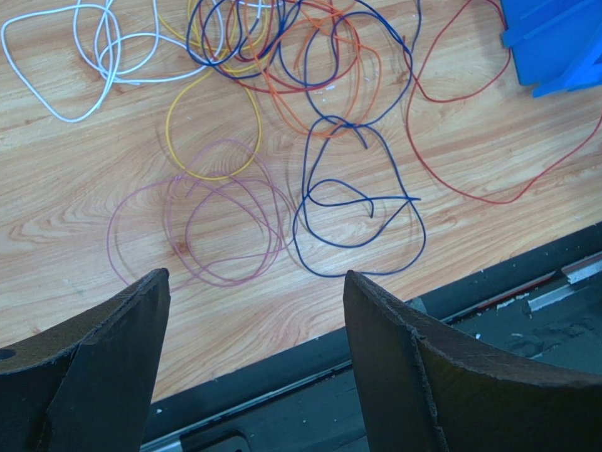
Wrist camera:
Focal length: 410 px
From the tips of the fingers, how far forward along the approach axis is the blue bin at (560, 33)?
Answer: The blue bin at (560, 33) is 28.0 centimetres ahead.
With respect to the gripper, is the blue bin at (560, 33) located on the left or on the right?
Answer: Right!
